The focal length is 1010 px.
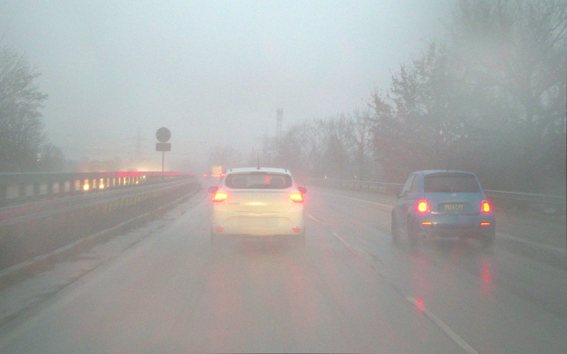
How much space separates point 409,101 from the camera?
1795 cm

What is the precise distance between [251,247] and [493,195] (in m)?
4.46

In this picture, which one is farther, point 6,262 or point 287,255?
point 287,255

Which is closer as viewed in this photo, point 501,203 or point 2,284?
point 2,284

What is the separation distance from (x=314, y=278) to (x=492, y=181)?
3696 millimetres

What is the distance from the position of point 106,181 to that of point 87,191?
269 cm

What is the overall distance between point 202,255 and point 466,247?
4675 millimetres

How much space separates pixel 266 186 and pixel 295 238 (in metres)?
1.00

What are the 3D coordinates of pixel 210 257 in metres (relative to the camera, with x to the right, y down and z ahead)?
(-1.19, 1.41, 16.93)

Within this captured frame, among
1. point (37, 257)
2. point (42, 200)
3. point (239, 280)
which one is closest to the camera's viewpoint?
point (37, 257)

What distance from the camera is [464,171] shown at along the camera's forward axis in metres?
18.1

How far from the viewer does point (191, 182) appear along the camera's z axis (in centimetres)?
1698

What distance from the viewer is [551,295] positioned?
691 inches

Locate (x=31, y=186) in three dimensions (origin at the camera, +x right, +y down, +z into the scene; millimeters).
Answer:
(-4614, 244, 18695)

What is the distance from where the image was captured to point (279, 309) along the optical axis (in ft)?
55.9

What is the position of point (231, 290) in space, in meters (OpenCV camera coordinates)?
(-0.83, 1.96, 17.03)

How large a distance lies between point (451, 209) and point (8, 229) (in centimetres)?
769

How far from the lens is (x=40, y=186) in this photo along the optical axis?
63.8 feet

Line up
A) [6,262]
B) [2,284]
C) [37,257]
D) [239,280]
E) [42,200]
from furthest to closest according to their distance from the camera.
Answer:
[42,200] → [239,280] → [37,257] → [6,262] → [2,284]

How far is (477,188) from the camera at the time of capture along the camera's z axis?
17.9 metres

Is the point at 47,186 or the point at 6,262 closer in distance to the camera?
the point at 6,262

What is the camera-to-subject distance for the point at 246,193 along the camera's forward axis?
17.2 metres

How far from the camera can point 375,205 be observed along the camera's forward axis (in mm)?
18085
